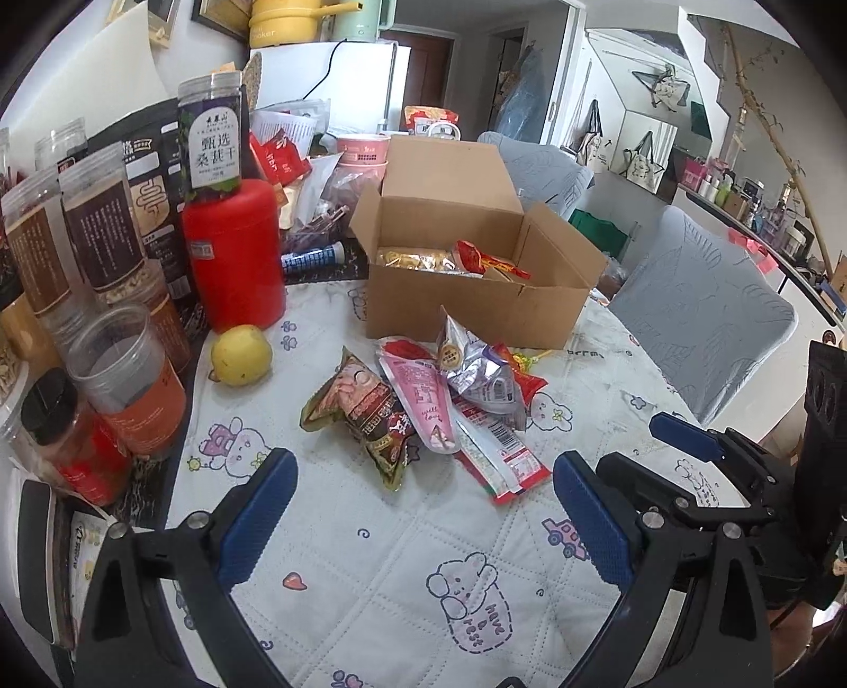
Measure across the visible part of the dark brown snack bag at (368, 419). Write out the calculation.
Actual span ≈ 7.4 cm
Endpoints: (322, 387), (406, 445)
Span in the image = √((406 − 322)² + (445 − 387)²) = 102 px
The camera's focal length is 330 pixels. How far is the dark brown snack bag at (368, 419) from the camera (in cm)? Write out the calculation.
Distance from the camera = focal length × actual span ÷ span in the image = 330 × 7.4 ÷ 102 = 23.9 cm
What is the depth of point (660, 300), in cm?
60.1
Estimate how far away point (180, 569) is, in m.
0.044
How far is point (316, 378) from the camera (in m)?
0.288
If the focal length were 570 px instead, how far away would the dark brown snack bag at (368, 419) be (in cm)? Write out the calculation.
Distance from the camera = focal length × actual span ÷ span in the image = 570 × 7.4 ÷ 102 = 41.4 cm
